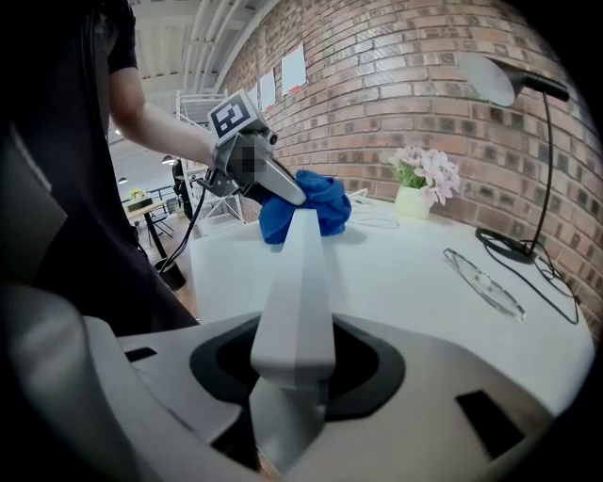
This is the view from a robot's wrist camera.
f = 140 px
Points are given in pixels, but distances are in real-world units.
**Question:** Next, the distance between the point at (x=233, y=271) and the point at (x=317, y=210).
**Answer:** Best guess: 5.6 inches.

**Question:** At which pixel can you see the cloth, and how far away, in inches?
**Answer:** (x=333, y=209), 8.1 inches

